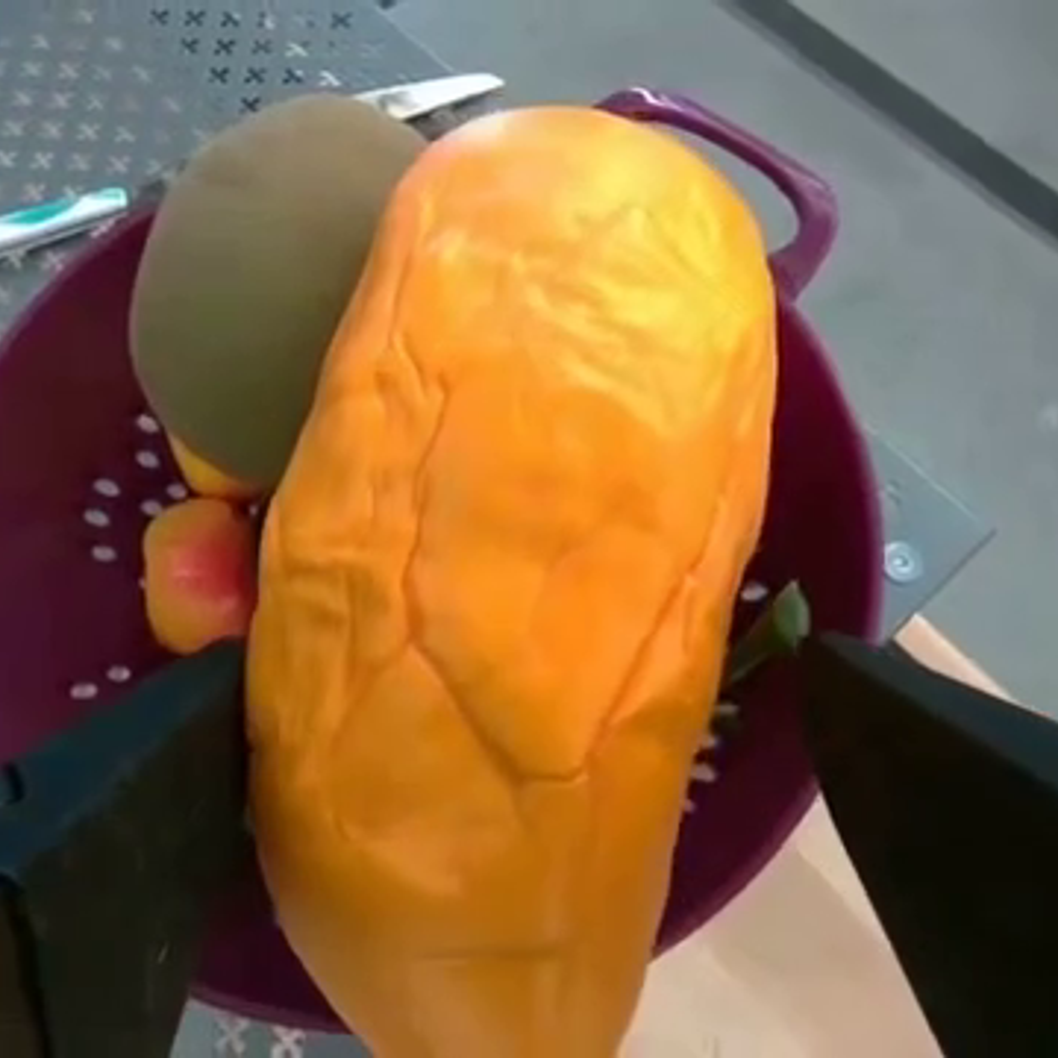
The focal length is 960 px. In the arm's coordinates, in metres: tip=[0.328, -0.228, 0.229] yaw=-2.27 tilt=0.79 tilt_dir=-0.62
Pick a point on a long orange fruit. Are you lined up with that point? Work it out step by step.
Long orange fruit: pixel (509, 556)
Going straight down, the gripper lands at: (552, 687)
Error right in the picture ≈ -0.004 m
Error up in the picture ≈ 0.005 m
Picture right, in the arm's axes = (cos(yaw), sin(yaw)) = (cos(-2.27), sin(-2.27)) = (-0.644, -0.765)
Picture up, in the arm's axes = (-sin(yaw), cos(yaw)) = (0.765, -0.644)
Move = error right × picture right + error up × picture up = -0.004 × (-0.644, -0.765) + 0.005 × (0.765, -0.644) = (0.006, 0.000) m
Goal = tip + move = (0.328, -0.228) + (0.006, 0.000) = (0.334, -0.228) m
Length of the move = √(0.006² + 0.000²) = 0.006 m
Lined up (within 0.02 m)? 0.006 < 0.02, so yes
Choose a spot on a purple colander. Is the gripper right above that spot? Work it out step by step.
Purple colander: pixel (1, 556)
Going straight down, the gripper lands at: (552, 687)
Error right in the picture ≈ -0.092 m
Error up in the picture ≈ 0.034 m
Picture right, in the arm's axes = (cos(yaw), sin(yaw)) = (cos(-2.27), sin(-2.27)) = (-0.644, -0.765)
Picture up, in the arm's axes = (-sin(yaw), cos(yaw)) = (0.765, -0.644)
Move = error right × picture right + error up × picture up = -0.092 × (-0.644, -0.765) + 0.034 × (0.765, -0.644) = (0.085, 0.048) m
Goal = tip + move = (0.328, -0.228) + (0.085, 0.048) = (0.413, -0.180) m
Length of the move = √(0.085² + 0.048²) = 0.098 m
Lined up (within 0.02 m)? 0.098 ≥ 0.02, so no
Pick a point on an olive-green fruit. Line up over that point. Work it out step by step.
Olive-green fruit: pixel (248, 265)
Going straight down, the gripper lands at: (552, 687)
Error right in the picture ≈ -0.041 m
Error up in the picture ≈ 0.061 m
Picture right, in the arm's axes = (cos(yaw), sin(yaw)) = (cos(-2.27), sin(-2.27)) = (-0.644, -0.765)
Picture up, in the arm's axes = (-sin(yaw), cos(yaw)) = (0.765, -0.644)
Move = error right × picture right + error up × picture up = -0.041 × (-0.644, -0.765) + 0.061 × (0.765, -0.644) = (0.073, -0.008) m
Goal = tip + move = (0.328, -0.228) + (0.073, -0.008) = (0.401, -0.236) m
Length of the move = √(0.073² + (-0.008)²) = 0.073 m
Lined up to begin with (within 0.02 m)? 0.073 ≥ 0.02, so no
